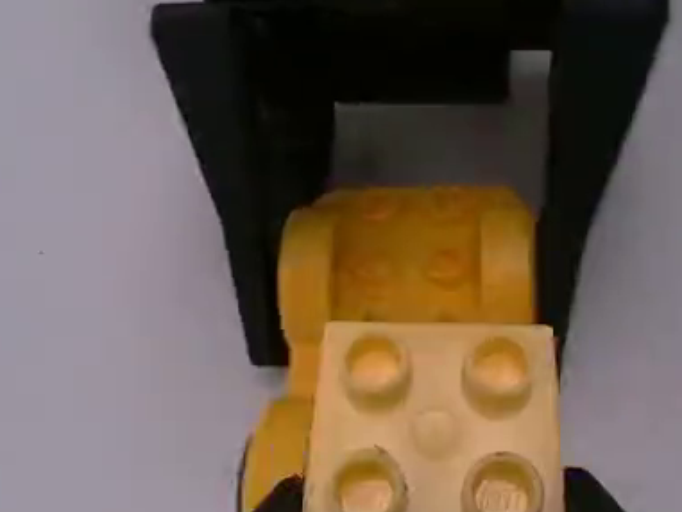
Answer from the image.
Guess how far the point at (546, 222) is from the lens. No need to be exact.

13 centimeters

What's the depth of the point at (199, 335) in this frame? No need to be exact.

18 centimeters

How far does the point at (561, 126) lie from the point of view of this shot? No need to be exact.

13 centimeters

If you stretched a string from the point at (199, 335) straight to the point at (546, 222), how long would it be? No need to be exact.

10 centimeters

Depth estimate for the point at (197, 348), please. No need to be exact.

18 centimeters

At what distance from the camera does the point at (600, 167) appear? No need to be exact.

13 centimeters

